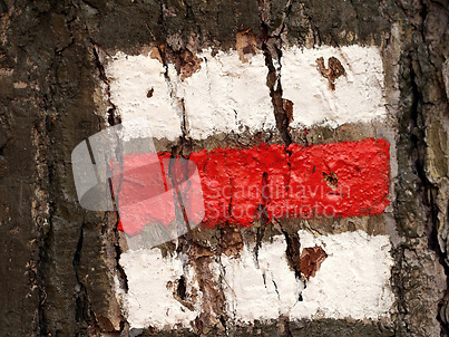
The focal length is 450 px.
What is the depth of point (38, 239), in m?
0.166
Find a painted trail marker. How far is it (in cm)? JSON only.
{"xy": [264, 182], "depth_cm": 16.4}
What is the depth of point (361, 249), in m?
0.165
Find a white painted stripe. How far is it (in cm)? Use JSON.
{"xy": [244, 90], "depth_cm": 16.4}
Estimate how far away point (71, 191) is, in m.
0.166
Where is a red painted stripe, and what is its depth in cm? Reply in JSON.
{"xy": [290, 183], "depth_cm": 16.3}
